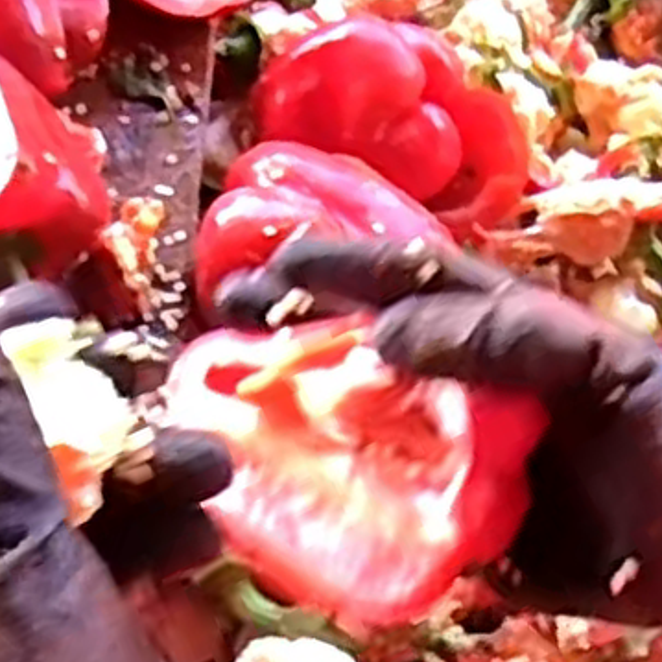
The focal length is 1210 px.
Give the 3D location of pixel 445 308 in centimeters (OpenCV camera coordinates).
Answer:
(3.1, -0.6, 33.0)

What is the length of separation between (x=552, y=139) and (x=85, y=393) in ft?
1.21

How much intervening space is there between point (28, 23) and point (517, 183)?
0.740 feet

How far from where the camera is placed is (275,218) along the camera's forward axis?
45.4 centimetres

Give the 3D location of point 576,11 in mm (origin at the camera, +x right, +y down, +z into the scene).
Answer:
(135, -176, 656)

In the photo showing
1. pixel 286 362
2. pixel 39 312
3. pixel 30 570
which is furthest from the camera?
pixel 286 362

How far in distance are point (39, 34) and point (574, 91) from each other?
0.884ft

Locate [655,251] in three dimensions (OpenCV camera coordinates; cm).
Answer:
(14.7, -3.6, 54.8)

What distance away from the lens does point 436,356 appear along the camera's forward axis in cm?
32.1

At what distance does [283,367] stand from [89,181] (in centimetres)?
12.2

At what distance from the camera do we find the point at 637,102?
1.970 feet

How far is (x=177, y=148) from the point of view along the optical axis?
19.73 inches

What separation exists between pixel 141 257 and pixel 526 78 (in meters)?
0.22

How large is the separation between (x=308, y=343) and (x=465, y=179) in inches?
9.09

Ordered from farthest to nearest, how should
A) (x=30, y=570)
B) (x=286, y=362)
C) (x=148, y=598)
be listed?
1. (x=148, y=598)
2. (x=286, y=362)
3. (x=30, y=570)

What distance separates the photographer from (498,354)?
323mm

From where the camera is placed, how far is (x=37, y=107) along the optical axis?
0.45 m

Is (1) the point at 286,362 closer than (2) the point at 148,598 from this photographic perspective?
Yes

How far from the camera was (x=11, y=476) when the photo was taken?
0.880 feet

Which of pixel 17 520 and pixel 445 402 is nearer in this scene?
pixel 17 520

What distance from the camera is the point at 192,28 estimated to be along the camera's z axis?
0.53m

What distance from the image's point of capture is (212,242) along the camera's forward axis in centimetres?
46.4

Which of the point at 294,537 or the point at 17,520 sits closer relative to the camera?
the point at 17,520
